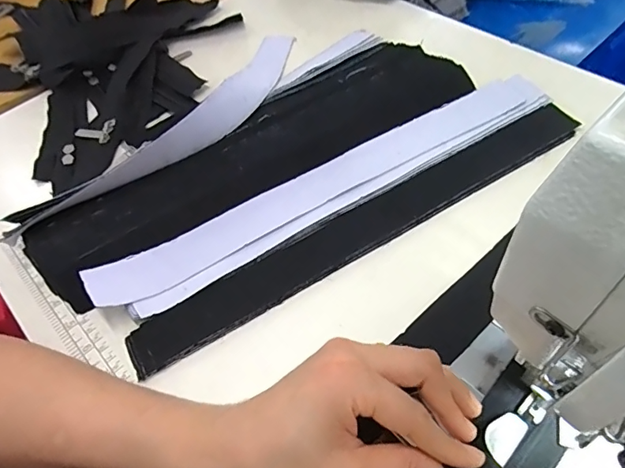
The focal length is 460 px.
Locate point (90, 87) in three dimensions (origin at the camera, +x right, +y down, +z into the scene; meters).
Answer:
(-0.241, -0.159, 0.501)

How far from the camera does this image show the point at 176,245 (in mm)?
354

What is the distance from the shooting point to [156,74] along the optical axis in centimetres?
48.7

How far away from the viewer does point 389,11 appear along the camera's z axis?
55.8 cm

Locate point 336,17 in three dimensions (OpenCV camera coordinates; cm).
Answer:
(3.0, -26.6, 56.5)

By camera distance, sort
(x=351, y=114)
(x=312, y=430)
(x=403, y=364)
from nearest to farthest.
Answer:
(x=312, y=430)
(x=403, y=364)
(x=351, y=114)

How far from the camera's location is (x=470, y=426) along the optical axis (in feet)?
0.828

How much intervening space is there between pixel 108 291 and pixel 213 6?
42.5 centimetres

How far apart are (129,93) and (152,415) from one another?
347mm

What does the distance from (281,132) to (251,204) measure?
7.6 centimetres

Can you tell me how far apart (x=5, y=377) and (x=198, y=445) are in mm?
118

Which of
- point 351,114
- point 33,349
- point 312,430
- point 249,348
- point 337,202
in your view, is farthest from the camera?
point 351,114

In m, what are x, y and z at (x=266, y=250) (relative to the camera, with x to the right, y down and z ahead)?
(-0.035, 0.012, 0.350)

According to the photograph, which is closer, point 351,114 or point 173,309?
point 173,309

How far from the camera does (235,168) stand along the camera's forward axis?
0.381 m

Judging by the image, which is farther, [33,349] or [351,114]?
[351,114]

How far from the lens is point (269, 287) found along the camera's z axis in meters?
0.332

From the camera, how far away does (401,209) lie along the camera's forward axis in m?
0.363

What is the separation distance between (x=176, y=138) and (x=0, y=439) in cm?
23.6

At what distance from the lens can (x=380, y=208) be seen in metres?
0.367

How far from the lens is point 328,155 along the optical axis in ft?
1.302

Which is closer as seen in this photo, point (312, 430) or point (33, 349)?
point (312, 430)

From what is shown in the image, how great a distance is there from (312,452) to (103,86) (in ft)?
1.453
